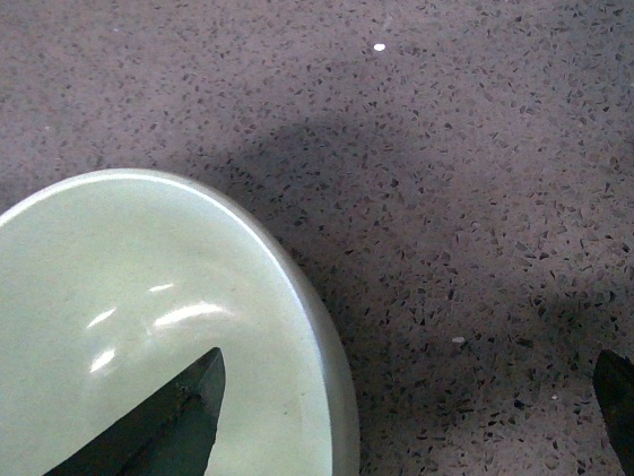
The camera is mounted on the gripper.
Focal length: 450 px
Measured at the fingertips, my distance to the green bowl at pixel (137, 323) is 10 cm.
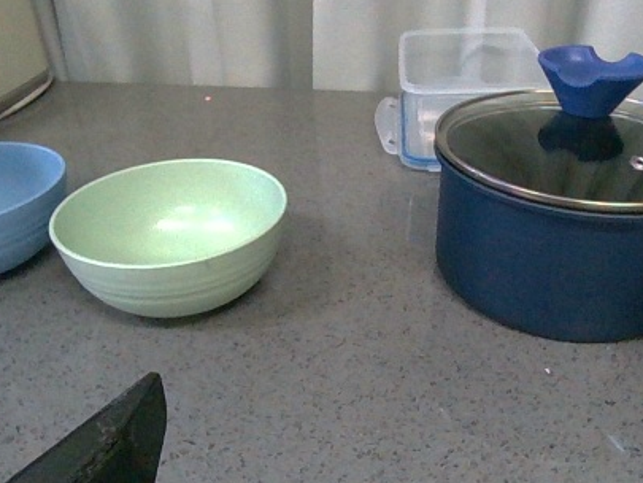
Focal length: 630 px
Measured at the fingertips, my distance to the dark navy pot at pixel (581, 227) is 23 cm.
